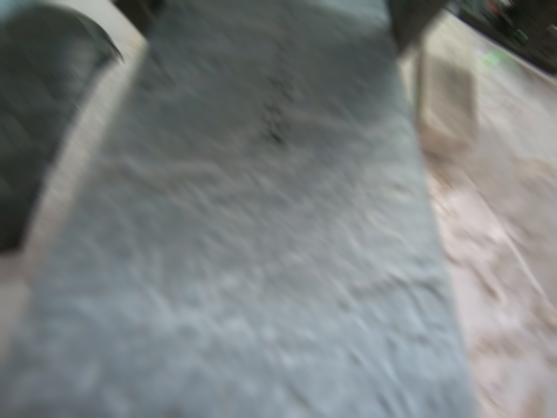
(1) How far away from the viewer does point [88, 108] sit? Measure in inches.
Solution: 5.9 inches
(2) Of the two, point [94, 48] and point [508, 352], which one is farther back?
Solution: Point [508, 352]
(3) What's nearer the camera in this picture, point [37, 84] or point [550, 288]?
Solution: Point [37, 84]
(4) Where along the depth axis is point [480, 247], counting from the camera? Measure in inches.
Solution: 9.5 inches
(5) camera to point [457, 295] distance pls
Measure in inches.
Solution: 8.7 inches
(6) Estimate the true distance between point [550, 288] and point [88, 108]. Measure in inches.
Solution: 17.8 inches
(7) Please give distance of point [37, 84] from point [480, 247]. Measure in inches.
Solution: 15.2 inches
